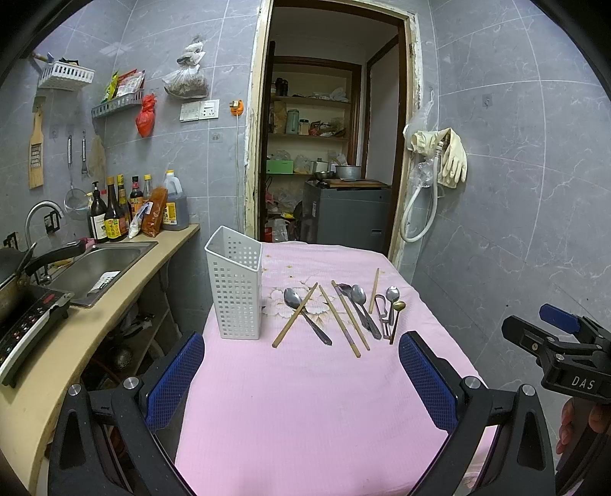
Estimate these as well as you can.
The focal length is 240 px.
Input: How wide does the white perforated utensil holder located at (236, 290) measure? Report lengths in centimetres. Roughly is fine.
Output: approximately 8 cm
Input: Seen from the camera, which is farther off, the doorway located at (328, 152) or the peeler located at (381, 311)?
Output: the doorway
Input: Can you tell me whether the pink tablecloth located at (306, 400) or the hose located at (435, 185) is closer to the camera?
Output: the pink tablecloth
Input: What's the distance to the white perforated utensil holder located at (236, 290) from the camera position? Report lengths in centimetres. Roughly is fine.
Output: approximately 34 cm
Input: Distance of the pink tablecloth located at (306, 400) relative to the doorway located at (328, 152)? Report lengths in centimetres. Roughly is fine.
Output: approximately 222 cm
